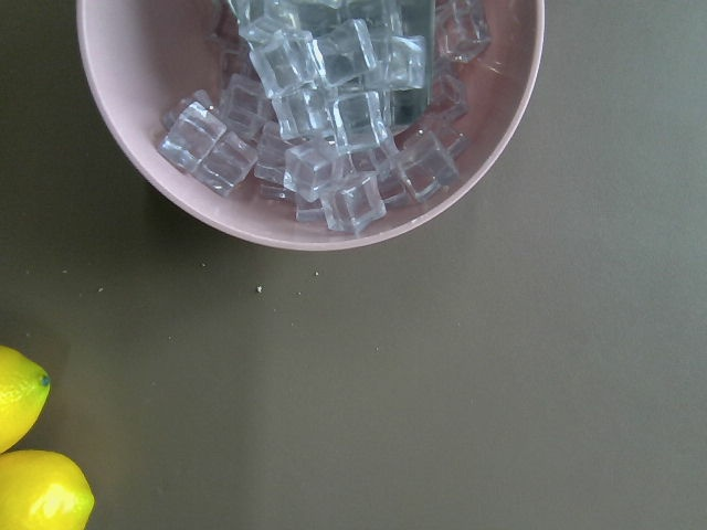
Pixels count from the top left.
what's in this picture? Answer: A pink bowl holding clear ice-like cubes sits on a grey-brown surface, with two yellow lemons at the lower left.
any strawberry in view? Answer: No, there's no strawberry in view.
how far the point at (561, 427) from the pink bowl near (144, 155)
Answer in metres. Return JSON. Answer: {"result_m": 0.301}
Compute the depth of the pink bowl near (144, 155) in camera coordinates. Answer in metres. Return JSON. Answer: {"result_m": 0.230}
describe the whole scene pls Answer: A round pink container full of clear cubes is at the top of the view, partly cut off by the frame. Two yellow lemons sit at the lower left edge, also partly out of view. The rest is a plain grey-brown surface with a few small crumbs or specks on it.
